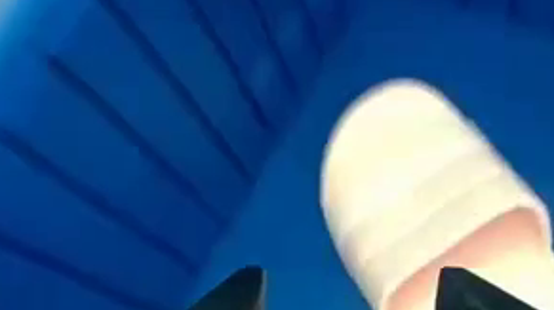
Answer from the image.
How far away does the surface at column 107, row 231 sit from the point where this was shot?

27.7 cm.

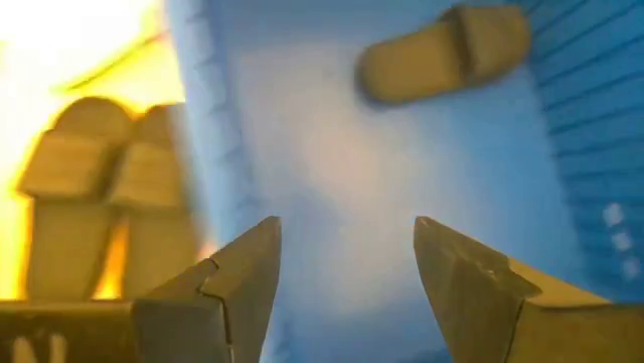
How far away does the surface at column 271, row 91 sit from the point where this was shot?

40.3 cm.

